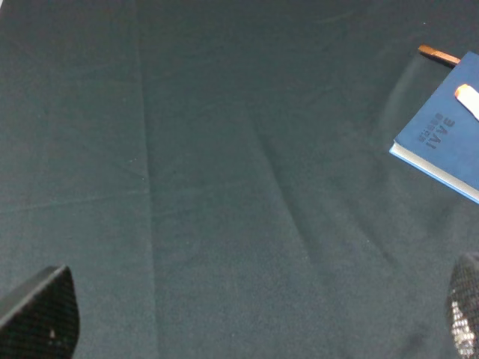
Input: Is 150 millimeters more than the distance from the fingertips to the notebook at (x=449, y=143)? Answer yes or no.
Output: no
